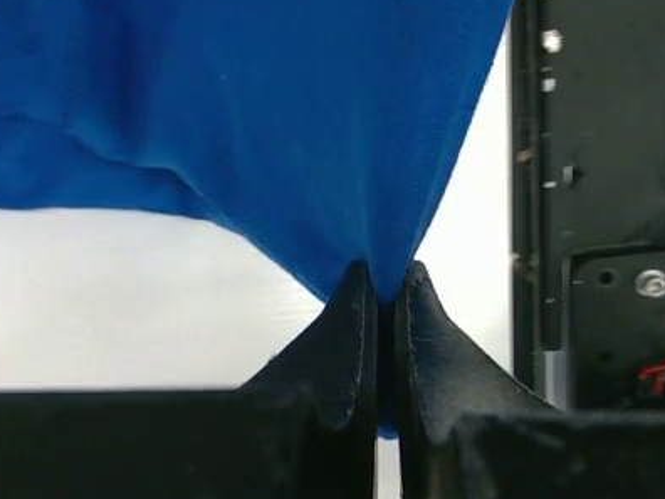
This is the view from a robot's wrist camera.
> Distance from camera to the spot at pixel [113, 185]: does it exceed 21 cm? Answer yes or no.
yes
> In this picture, how far from the camera is the spot at pixel [7, 205]? Use cm. Round it.
28
> Say whether the spot at pixel [256, 345] is located less than 10 cm from the camera that shot this. Answer yes or no.
no
> Can you tell how far the spot at pixel [113, 397] is from the camera? Use cm. Round it.
4
> Tell me: the spot at pixel [400, 303] or the spot at pixel [655, 368], which is nearer the camera?
spot at pixel [400, 303]
> What distance separates the spot at pixel [628, 143] from the camera? Use cm. Round it.
28
> Measure the spot at pixel [400, 303] to the spot at pixel [113, 185], straight line. Use cm. Round it.
20
> The spot at pixel [655, 368] to the spot at pixel [113, 397], how far? Use cm. Round it.
33
